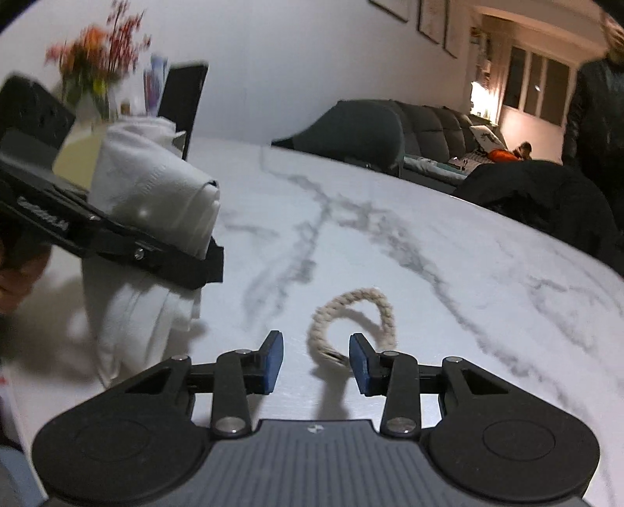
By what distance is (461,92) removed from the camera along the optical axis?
2699 mm

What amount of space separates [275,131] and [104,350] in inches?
45.79

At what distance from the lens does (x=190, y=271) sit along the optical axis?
0.145 metres

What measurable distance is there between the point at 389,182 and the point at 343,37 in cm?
117.1

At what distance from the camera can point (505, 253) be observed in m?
0.307

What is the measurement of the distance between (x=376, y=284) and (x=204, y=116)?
0.895m

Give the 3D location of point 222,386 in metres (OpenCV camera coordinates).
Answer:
(-0.025, 0.032, 0.073)

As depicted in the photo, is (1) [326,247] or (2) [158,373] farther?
(1) [326,247]

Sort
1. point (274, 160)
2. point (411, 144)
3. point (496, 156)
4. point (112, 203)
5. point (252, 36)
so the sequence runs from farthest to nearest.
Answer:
point (496, 156) → point (411, 144) → point (252, 36) → point (274, 160) → point (112, 203)

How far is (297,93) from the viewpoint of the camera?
3.559 feet

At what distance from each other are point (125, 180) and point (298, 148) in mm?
1138

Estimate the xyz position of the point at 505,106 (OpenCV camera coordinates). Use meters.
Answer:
(2.840, -2.442, 3.110)

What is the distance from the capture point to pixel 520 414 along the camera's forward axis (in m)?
0.051

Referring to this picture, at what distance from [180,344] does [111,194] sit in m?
0.112

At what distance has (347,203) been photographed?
383mm

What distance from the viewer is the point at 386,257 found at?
283 millimetres

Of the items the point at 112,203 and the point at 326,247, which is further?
the point at 326,247

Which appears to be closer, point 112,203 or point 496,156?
point 112,203

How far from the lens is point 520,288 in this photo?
0.253 meters

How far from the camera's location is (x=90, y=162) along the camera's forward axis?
316mm

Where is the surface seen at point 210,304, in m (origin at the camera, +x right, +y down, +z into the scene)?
(-0.082, 0.027, 0.218)

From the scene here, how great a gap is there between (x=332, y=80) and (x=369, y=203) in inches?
45.79

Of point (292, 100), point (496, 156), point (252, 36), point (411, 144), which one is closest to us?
point (252, 36)
